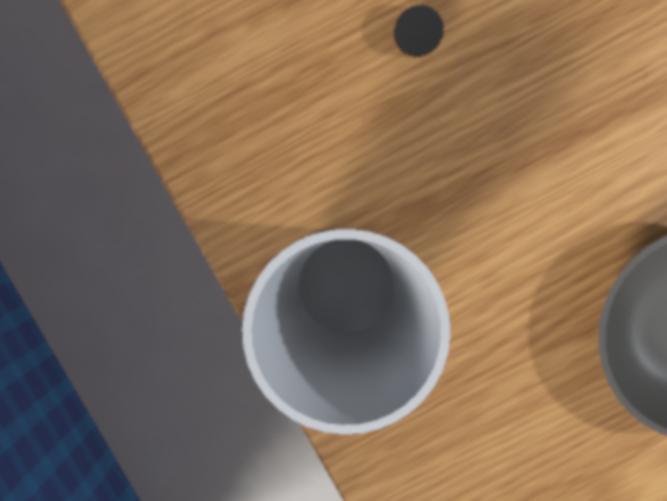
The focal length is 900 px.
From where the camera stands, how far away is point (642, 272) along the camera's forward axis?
15.97 inches

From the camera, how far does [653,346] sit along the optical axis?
0.416 metres

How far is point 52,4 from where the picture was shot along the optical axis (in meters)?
1.003

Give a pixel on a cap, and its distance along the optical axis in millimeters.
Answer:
(419, 31), 392 millimeters

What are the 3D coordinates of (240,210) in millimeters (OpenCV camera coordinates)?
(-43, -19, 416)

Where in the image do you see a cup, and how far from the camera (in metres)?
(346,331), 0.417 metres

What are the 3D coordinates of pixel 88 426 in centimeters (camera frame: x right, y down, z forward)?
(-28.0, 20.1, 103.5)

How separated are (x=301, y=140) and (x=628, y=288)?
0.534 ft

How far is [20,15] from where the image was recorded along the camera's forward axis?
1.005 metres

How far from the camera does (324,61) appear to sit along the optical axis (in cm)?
40.7

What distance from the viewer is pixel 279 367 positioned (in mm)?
334

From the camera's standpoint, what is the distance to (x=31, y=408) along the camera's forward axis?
92.8cm

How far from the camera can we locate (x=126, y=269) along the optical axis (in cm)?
103.6
